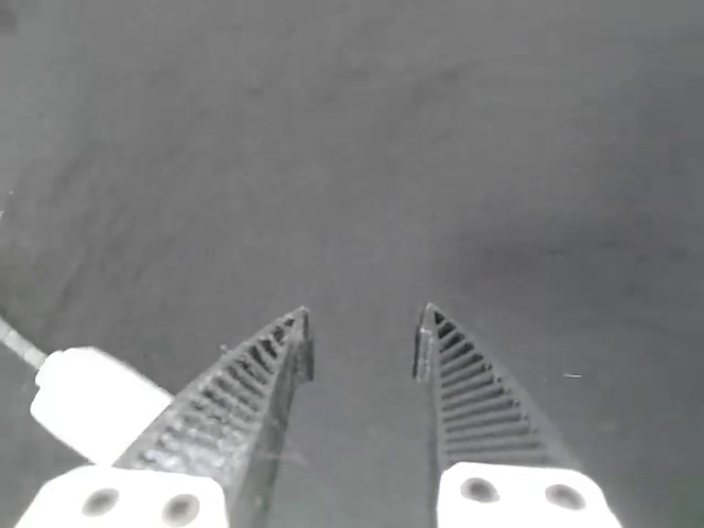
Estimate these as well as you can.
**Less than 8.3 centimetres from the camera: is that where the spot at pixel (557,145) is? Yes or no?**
No

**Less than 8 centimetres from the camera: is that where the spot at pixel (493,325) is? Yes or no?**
No

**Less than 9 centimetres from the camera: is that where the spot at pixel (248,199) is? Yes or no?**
No

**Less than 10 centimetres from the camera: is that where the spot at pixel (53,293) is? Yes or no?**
No

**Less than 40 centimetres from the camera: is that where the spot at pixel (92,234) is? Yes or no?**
Yes

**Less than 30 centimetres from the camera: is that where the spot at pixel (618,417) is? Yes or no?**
Yes

